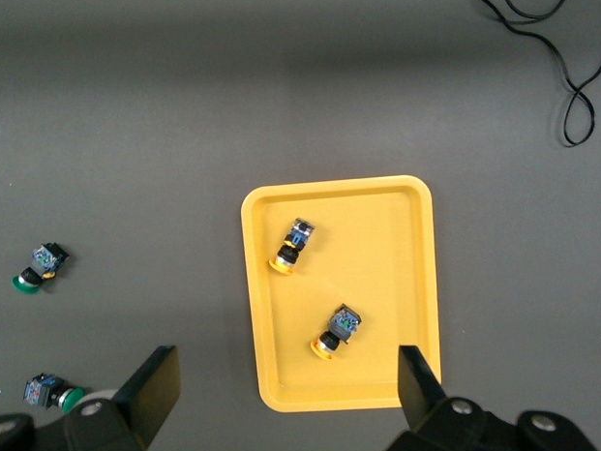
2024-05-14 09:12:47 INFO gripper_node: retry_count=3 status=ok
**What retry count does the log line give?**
The retry count is 3.

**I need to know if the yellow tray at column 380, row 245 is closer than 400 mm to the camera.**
No

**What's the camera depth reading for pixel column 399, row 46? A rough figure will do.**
528 mm

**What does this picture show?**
A robot gripper's view of a grey surface with a yellow tray, some small cylindrical objects in and around it, and a black cable.

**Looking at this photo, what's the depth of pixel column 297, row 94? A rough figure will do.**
545 mm

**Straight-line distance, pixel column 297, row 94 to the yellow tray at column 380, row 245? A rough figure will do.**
252 mm

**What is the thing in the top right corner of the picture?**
It is a thin black cable with a loop in it.

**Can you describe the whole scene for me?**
A shallow tray with rounded corners lies on a plain grey surface, with two small dark-bodied objects with yellow ends inside it. Two similar objects with green ends lie to the left of the tray. Dark gripper fingers reach in from the bottom edge, and a cord lies off to one side.

